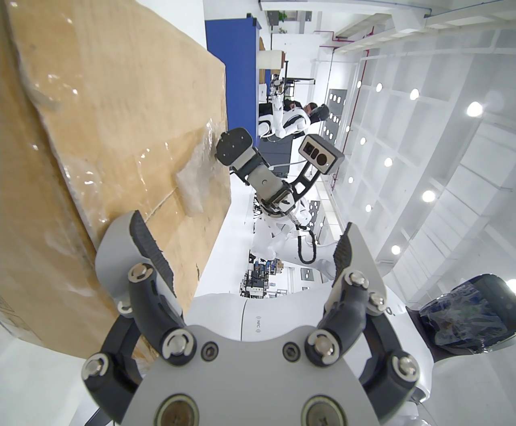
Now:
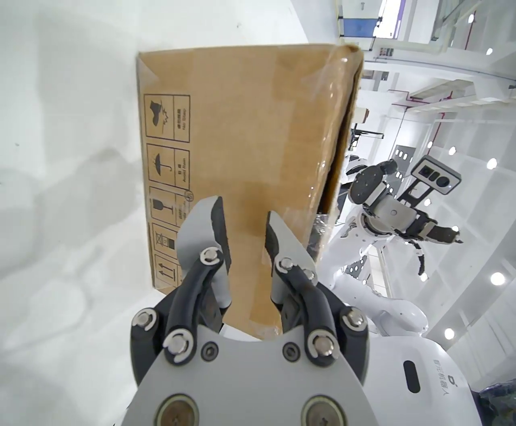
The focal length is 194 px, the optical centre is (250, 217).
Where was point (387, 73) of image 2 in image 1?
[310, 13]
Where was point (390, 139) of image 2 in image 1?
[323, 84]
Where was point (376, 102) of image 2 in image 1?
[304, 46]
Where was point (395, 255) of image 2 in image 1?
[342, 194]
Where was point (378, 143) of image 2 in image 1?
[312, 88]
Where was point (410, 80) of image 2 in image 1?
[333, 18]
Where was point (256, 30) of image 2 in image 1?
out of view
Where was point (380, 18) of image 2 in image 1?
out of view
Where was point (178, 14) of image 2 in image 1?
out of view
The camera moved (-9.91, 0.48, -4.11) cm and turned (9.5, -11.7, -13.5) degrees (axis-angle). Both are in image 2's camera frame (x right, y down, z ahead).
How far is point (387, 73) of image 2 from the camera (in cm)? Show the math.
In image 1: (310, 13)
Lens distortion: too large to triangulate
Estimated depth ~ 609.2 cm
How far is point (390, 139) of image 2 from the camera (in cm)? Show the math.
In image 1: (323, 84)
Lens distortion: too large to triangulate
Estimated depth ~ 680.8 cm
